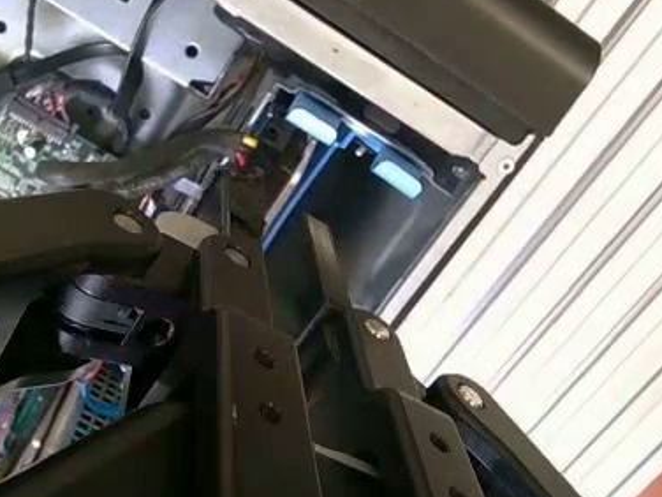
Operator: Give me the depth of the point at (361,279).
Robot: About 0.27 m.
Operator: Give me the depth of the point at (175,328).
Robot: About 0.11 m.
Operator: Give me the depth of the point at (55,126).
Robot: About 0.33 m.
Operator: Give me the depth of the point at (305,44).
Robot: About 0.19 m.
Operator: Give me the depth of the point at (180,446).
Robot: About 0.08 m.
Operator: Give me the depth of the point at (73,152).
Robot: About 0.34 m.
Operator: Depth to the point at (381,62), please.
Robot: About 0.20 m.
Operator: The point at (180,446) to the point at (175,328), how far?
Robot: About 0.03 m.
